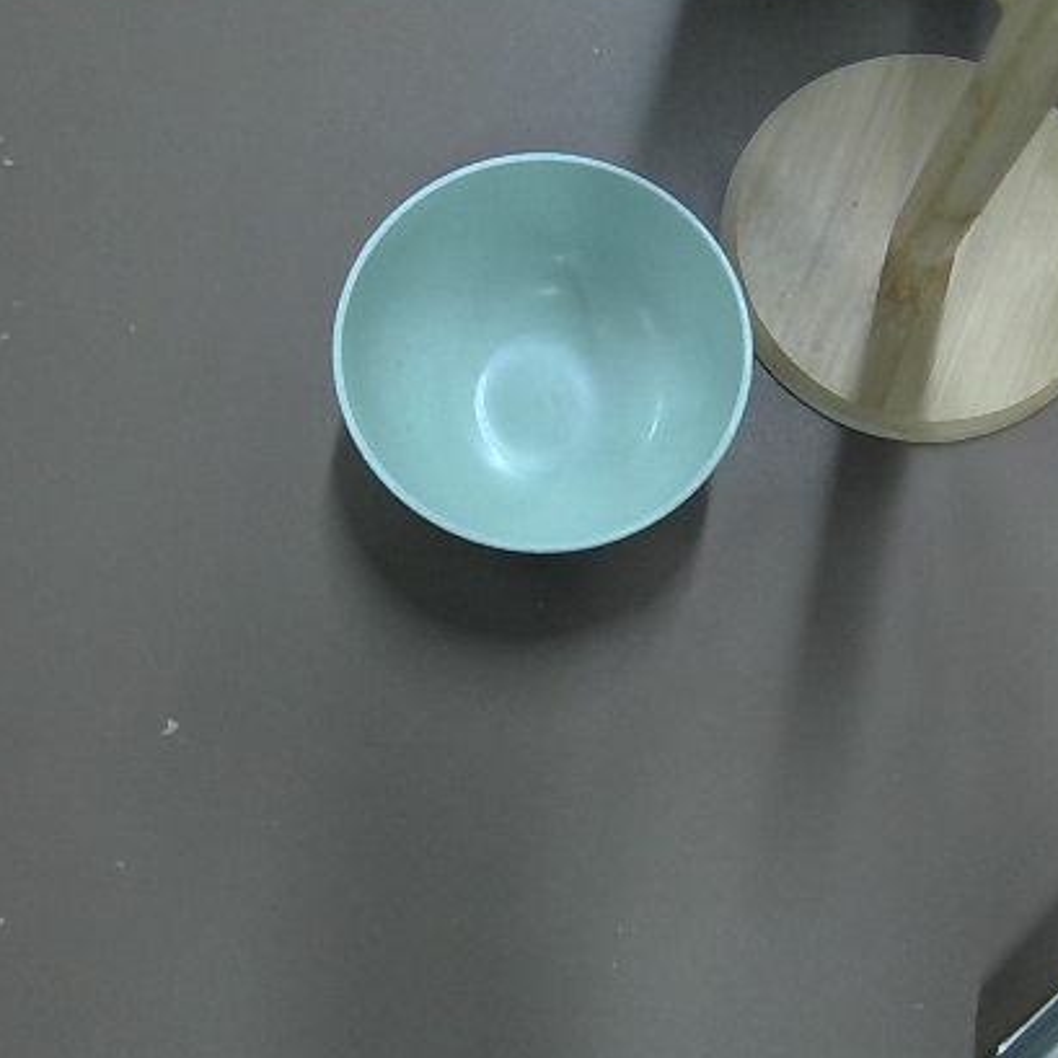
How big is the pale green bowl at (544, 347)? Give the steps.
Real span ≈ 13.4 cm
Opposite edges: (398, 209), (687, 498)
Apparent span = √((687 − 398)² + (498 − 209)²) = 409 px
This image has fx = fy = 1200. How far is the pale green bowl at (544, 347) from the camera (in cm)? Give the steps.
Depth = focal length × real span / apparent span = 1200 × 13.4 / 409 = 39.3 cm
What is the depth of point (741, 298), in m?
0.387
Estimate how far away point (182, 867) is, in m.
0.407
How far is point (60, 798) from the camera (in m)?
0.409
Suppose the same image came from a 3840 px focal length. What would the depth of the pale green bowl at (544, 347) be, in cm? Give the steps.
Depth = focal length × real span / apparent span = 3840 × 13.4 / 409 = 125.8 cm
